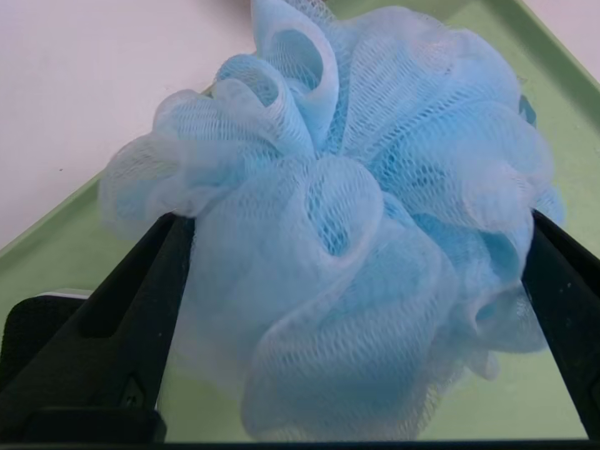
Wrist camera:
Of pixel x=290, y=122 and pixel x=97, y=213, which is a longer way from the camera? -> Pixel x=97, y=213
I want to know how far pixel x=164, y=312 is from the camera. -> 9.3 cm
i need the depth for pixel x=509, y=407 -> 18.1 cm
how far away is pixel x=533, y=360 from the camera in this shot -> 18.2 cm
how far is it pixel x=164, y=312 to pixel x=157, y=261 -> 1.2 cm
Which is closer: pixel x=157, y=261, pixel x=114, y=261? -> Pixel x=157, y=261
If you stretched a string from pixel x=509, y=407 straight to pixel x=290, y=122, how long would it be? -> 17.0 cm
